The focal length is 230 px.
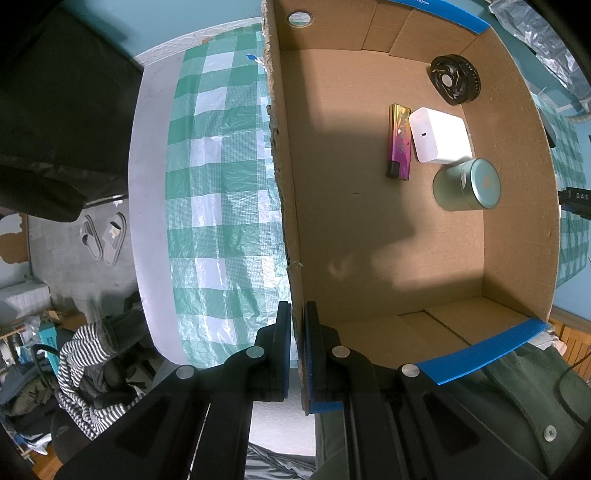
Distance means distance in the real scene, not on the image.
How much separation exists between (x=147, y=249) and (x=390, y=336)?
0.827 feet

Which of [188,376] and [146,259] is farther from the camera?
[146,259]

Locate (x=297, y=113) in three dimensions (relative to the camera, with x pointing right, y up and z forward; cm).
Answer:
(0.4, 12.9, 18.9)

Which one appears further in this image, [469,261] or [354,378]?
[469,261]

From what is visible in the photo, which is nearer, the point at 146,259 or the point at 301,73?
the point at 301,73

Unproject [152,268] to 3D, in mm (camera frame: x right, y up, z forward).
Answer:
(-152, -21, 209)

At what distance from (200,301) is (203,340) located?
45 mm

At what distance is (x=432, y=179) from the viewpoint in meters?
0.192

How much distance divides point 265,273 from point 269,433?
55.9 centimetres

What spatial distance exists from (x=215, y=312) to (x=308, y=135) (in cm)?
19.3

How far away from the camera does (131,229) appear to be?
0.205 metres

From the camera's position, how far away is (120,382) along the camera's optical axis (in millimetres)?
672

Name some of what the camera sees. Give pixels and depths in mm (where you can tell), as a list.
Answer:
- black round fan [455, 79]
- white charger [440, 135]: 152 mm
- green round tin [468, 184]: 137 mm
- iridescent lighter [399, 142]: 180 mm
- open cardboard box [286, 206]

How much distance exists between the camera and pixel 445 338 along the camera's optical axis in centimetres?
14.7

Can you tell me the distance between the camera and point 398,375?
6.5 cm

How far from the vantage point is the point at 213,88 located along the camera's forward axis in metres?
0.187

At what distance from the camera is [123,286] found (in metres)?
0.959

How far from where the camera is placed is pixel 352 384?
62mm
